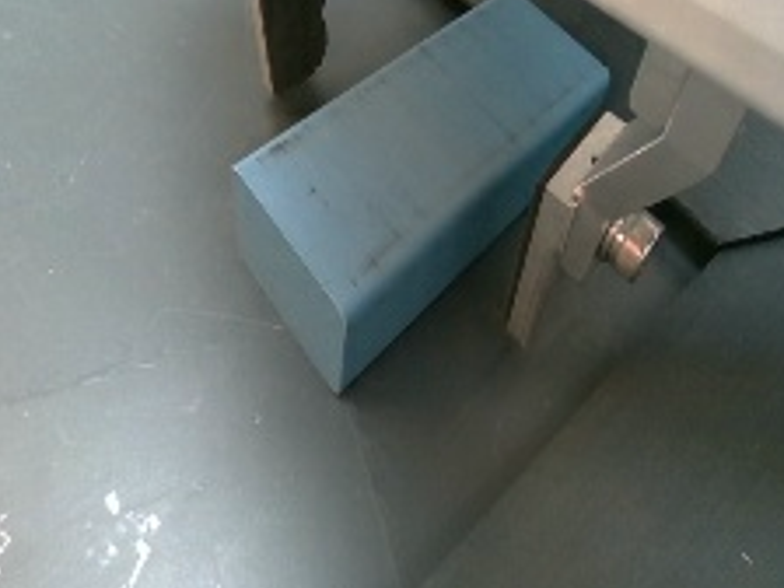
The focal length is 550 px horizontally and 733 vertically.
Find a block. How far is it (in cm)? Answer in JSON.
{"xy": [355, 218], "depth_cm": 11.9}
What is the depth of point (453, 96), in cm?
14.1
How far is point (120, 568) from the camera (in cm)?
10.6
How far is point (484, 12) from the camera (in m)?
0.16
